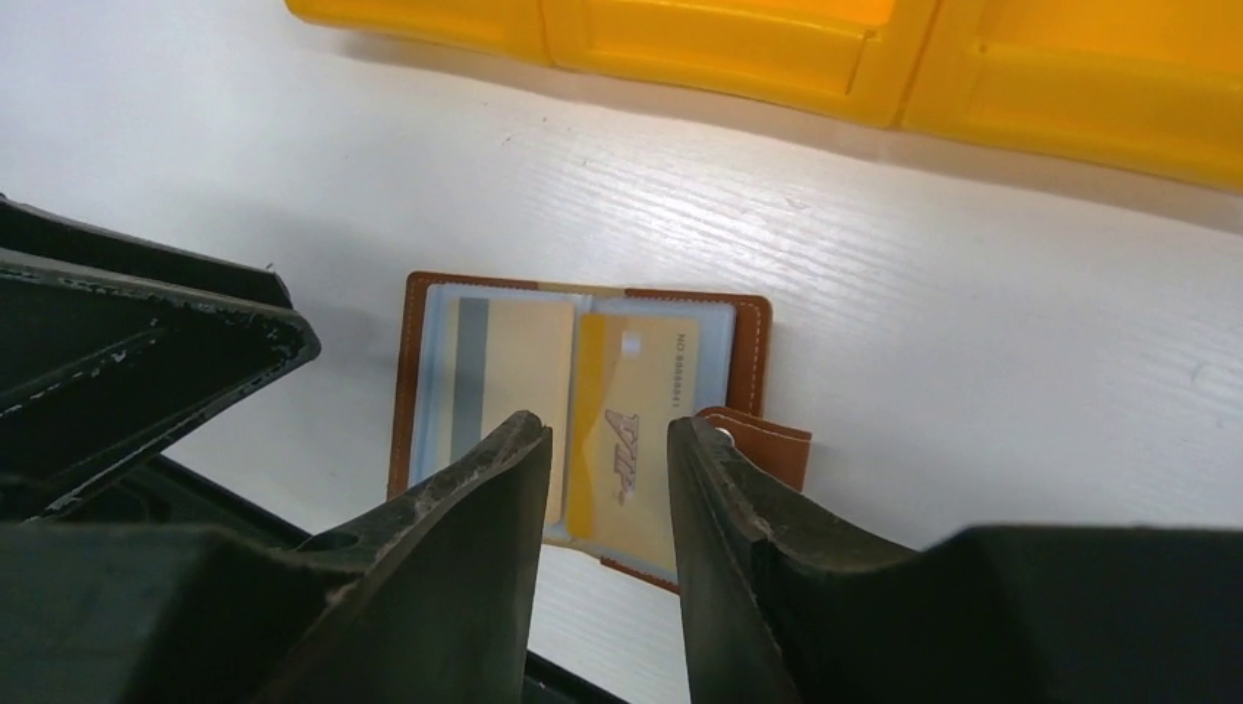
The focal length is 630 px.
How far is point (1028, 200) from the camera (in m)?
0.21
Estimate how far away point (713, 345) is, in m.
0.22
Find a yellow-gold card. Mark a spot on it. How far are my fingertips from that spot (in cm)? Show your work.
Where the fingertips would meet: pixel (605, 427), depth ~ 14.9 cm
Yellow-gold card: pixel (636, 348), depth ~ 23.4 cm
Forward = object depth - fingertip depth = 23.4 - 14.9 = 8.5 cm
Right of the fingertips ~ 1.0 cm
Down from the fingertips ~ -1.9 cm
Distance = sqrt(forward**2 + right**2 + down**2) = sqrt(8.5**2 + 1.0**2 + (-1.9)**2) = 8.8 cm
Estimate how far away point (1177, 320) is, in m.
0.20
